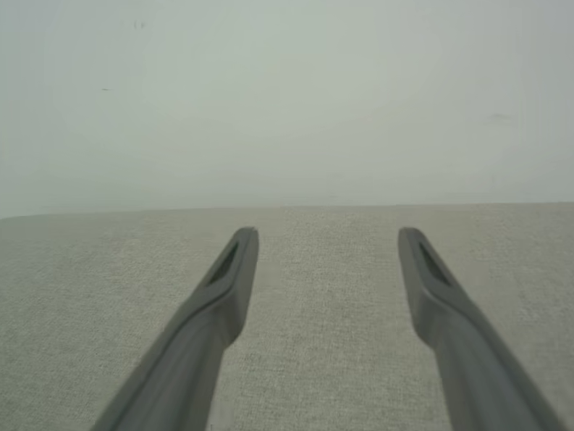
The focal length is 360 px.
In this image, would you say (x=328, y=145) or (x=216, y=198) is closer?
(x=328, y=145)

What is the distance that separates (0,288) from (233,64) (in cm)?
42.0

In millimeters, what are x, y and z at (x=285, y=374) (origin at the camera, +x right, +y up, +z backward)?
(-1, -106, -236)

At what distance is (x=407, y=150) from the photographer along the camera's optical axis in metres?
0.552

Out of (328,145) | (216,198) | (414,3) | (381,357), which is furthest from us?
(216,198)

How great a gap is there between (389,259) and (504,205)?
0.620 ft

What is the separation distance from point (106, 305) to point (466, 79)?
526 mm

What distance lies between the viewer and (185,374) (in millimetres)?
67

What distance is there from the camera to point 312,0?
19.40 inches

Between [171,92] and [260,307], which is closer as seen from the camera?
[260,307]

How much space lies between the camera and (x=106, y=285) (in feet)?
1.200

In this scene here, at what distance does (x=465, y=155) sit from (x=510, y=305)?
0.342 metres

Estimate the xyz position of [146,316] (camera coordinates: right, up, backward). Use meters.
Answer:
(-0.119, -0.086, -0.315)

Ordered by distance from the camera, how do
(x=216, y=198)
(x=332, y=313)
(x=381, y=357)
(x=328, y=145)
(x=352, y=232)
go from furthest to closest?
(x=216, y=198), (x=328, y=145), (x=352, y=232), (x=332, y=313), (x=381, y=357)

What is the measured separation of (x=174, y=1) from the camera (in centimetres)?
54.6

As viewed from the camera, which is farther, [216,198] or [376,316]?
[216,198]

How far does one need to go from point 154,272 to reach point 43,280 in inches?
5.04

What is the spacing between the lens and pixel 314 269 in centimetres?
33.1

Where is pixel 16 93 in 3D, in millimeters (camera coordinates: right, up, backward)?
(-508, 229, -703)

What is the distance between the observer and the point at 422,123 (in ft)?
1.730

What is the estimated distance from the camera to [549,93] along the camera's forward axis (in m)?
0.460

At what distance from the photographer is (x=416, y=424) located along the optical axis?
0.629 ft

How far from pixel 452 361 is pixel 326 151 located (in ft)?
1.770
